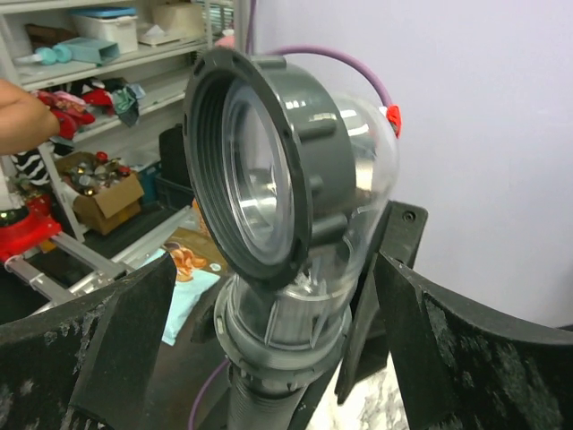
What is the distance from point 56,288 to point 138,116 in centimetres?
166.6

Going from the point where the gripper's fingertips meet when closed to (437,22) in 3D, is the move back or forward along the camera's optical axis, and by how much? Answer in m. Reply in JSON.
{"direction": "forward", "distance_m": 0.345}

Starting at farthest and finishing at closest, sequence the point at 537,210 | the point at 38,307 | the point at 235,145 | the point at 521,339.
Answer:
1. the point at 38,307
2. the point at 537,210
3. the point at 235,145
4. the point at 521,339

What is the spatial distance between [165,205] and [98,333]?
2444mm

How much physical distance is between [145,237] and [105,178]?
127.1 cm

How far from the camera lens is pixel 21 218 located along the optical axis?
0.875 m

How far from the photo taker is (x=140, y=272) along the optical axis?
12.1 centimetres

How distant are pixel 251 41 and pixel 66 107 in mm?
1585

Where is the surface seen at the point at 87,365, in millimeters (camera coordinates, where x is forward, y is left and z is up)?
(84, 49, -36)

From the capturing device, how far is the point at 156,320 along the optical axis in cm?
12.7

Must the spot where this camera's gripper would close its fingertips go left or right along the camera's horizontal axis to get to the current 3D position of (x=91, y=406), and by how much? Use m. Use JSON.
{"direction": "left", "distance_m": 0.043}

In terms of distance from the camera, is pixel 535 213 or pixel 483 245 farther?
pixel 483 245

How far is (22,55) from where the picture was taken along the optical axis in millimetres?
1748

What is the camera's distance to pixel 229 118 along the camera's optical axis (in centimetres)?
10.9

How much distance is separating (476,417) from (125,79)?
266.7cm

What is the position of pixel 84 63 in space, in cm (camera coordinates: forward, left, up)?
(185.0, 108.8, 81.8)

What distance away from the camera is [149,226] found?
2214mm

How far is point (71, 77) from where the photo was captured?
175.7 centimetres

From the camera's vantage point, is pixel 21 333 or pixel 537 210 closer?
pixel 21 333

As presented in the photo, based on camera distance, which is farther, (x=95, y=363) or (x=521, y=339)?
(x=95, y=363)

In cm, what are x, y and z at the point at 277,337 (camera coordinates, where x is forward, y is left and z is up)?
(14.5, 0.5, -5.0)

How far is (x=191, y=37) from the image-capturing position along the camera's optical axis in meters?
2.437

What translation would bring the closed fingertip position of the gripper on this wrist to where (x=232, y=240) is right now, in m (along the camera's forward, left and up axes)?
(-0.028, 0.013, 0.012)

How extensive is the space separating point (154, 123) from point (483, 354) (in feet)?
9.271

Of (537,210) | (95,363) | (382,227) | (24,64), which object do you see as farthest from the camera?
(24,64)

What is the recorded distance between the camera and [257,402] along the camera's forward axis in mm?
198

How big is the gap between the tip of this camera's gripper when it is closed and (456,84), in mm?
499
